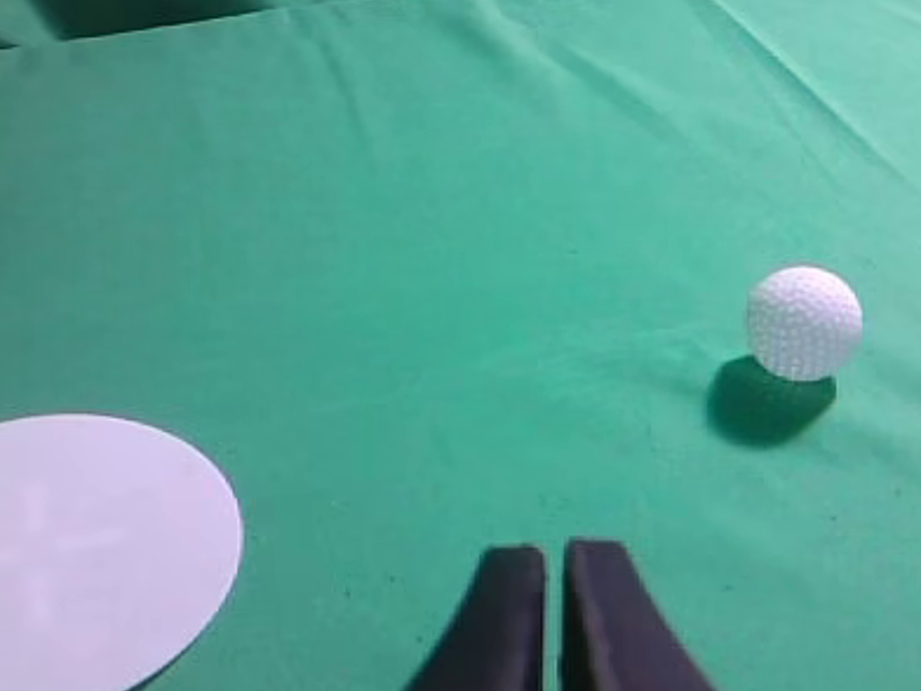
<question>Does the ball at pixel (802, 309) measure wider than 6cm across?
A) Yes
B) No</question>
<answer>B) No</answer>
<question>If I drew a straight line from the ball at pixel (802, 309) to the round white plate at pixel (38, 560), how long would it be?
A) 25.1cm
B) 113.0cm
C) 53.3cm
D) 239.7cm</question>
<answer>A) 25.1cm</answer>
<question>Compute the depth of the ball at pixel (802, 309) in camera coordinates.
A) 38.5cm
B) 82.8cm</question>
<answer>A) 38.5cm</answer>
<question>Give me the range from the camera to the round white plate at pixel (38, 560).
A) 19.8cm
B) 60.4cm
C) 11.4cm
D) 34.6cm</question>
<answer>D) 34.6cm</answer>
